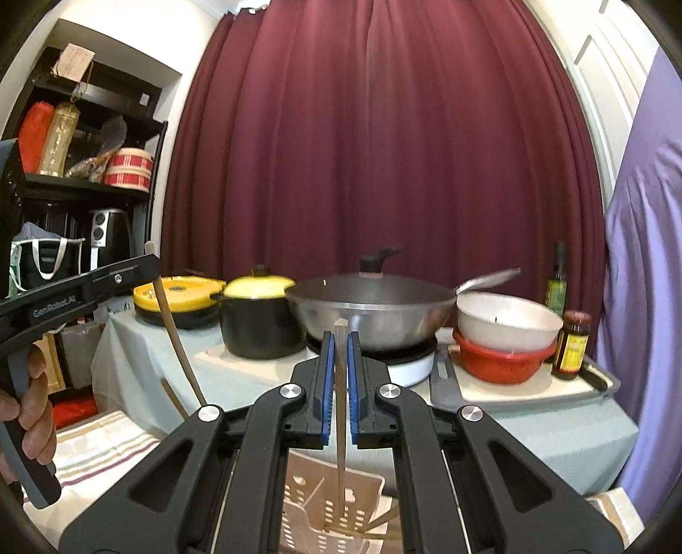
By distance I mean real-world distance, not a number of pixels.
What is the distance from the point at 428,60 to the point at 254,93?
0.730m

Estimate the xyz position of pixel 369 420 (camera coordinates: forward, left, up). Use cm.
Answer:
(6.9, -0.8, -4.3)

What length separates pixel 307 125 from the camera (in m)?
0.849

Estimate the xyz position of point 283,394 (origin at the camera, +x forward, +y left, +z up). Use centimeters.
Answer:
(7.5, 1.8, -3.8)

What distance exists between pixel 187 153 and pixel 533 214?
1.429 metres

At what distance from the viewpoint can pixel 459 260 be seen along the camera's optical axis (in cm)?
77.0

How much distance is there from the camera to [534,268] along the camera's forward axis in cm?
68.9

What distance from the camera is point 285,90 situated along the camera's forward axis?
903mm

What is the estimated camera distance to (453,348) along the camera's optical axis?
560 mm

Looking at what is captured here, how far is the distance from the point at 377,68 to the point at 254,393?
3.462 feet

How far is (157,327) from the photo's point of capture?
1.866ft

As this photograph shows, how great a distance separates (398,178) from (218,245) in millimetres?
778

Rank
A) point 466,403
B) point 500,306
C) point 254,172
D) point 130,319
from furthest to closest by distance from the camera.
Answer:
point 254,172
point 130,319
point 500,306
point 466,403

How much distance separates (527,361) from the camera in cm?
33.8

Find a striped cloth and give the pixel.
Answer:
(98, 447)

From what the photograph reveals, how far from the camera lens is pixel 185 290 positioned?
27.25 inches

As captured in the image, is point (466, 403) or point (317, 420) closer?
point (317, 420)

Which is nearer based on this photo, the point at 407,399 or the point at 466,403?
the point at 407,399
